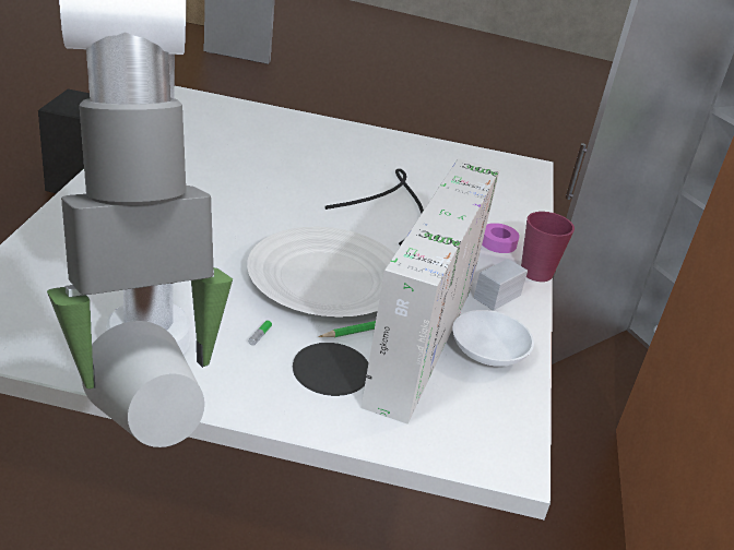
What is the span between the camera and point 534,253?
122.7cm

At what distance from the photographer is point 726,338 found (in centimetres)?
134.4

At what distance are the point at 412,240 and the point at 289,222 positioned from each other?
41.4cm

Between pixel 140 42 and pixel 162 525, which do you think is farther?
pixel 162 525

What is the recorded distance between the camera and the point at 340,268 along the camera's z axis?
3.955ft

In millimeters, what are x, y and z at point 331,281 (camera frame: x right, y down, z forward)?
(-49, 8, 1178)

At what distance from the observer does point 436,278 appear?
86.9cm

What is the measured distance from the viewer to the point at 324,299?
113.9 cm

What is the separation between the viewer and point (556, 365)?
2.110 metres

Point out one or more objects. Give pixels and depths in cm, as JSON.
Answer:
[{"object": "block", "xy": [500, 284], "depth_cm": 115.1}, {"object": "coaster", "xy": [330, 369], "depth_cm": 102.2}, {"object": "plate", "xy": [320, 271], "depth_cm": 119.4}, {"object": "bowl", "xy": [493, 337], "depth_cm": 111.7}]

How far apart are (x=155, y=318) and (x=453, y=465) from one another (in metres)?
0.373

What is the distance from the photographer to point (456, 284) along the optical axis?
1011 mm

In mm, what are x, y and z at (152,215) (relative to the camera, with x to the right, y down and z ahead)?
(-154, -43, 614)

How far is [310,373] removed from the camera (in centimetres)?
101.1

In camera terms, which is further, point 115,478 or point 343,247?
point 115,478

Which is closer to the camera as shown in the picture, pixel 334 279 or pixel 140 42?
pixel 140 42

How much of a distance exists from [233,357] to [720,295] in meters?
0.853

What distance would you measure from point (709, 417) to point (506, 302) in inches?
16.77
